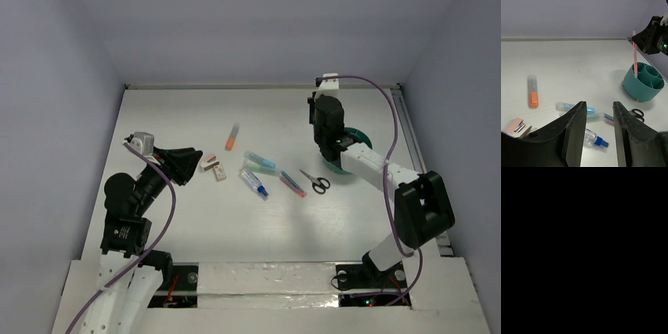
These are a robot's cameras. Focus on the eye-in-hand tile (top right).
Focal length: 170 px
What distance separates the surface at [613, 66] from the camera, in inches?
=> 29.2 in
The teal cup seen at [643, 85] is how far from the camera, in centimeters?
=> 56.8 cm
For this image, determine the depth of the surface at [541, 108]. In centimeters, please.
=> 48.3 cm
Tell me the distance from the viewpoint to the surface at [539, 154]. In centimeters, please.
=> 5.2 cm
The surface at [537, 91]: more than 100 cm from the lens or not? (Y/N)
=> N
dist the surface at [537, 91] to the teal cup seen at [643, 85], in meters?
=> 0.354 m
